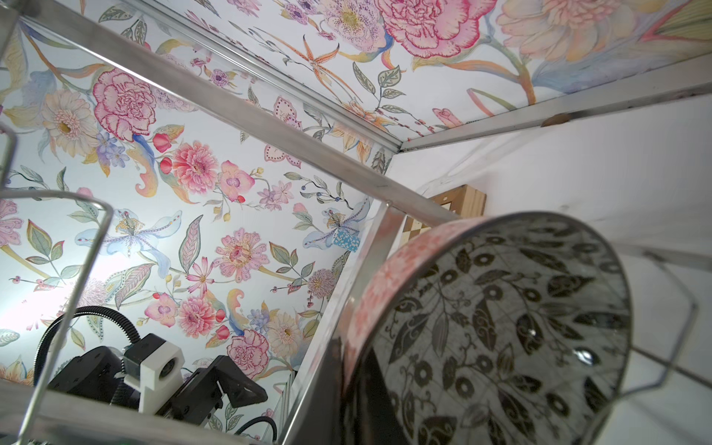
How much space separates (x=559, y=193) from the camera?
21.0cm

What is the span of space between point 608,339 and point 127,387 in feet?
1.466

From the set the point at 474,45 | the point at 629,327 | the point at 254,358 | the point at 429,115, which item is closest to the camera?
the point at 629,327

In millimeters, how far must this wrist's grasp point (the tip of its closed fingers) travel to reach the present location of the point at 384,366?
36

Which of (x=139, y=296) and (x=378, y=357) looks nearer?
(x=378, y=357)

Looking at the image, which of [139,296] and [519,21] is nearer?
[519,21]

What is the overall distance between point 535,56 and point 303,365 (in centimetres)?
78.3

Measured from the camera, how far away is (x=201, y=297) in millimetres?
732

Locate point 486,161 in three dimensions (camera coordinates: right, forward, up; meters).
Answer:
(0.177, 0.313, 0.058)

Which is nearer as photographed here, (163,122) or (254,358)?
(163,122)

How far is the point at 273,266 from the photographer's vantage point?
75.2 centimetres

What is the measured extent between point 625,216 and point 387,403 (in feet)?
0.667

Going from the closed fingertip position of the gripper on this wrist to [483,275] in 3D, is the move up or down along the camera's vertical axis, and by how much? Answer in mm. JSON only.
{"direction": "up", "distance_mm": 20}

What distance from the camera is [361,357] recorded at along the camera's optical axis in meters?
0.070

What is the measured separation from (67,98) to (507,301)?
0.955 m

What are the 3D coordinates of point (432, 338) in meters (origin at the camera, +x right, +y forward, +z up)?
(0.045, 0.130, -0.063)

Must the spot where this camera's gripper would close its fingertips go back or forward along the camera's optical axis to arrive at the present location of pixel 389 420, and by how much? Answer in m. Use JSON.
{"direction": "back", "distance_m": 0.036}

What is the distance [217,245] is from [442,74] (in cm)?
68.3

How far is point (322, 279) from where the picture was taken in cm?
78.2

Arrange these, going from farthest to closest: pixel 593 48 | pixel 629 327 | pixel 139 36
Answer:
pixel 139 36 > pixel 593 48 > pixel 629 327

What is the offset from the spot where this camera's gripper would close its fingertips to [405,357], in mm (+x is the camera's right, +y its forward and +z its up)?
(31, 30, -19)

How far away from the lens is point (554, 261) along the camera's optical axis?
0.328 ft

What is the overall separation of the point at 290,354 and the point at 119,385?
1.851 feet

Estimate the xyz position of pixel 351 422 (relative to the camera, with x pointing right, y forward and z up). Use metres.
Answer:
(0.001, 0.066, -0.052)

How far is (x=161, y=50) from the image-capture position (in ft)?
2.047

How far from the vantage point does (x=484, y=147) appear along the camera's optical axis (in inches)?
12.91

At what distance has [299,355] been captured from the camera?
2.650ft
